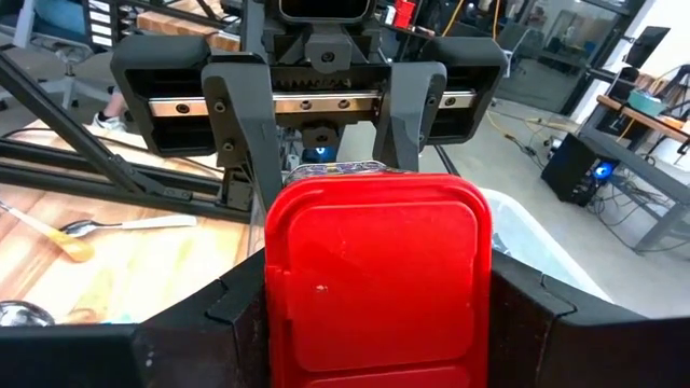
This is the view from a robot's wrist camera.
Question: Should the TCP slide left or right to align with the handle located at column 168, row 221?
Answer: Left.

Question: Should the TCP slide left or right to align with the white bin located at column 523, row 240?
Answer: Right.

Question: Along the tool's pointing axis, how far past the tip is the white bin located at column 523, row 240, in metres? A rough figure will do.
Answer: Approx. 0.30 m.

Question: the depth at the handle located at column 168, row 221, in metres? A rough figure will do.
Answer: Approx. 0.47 m.

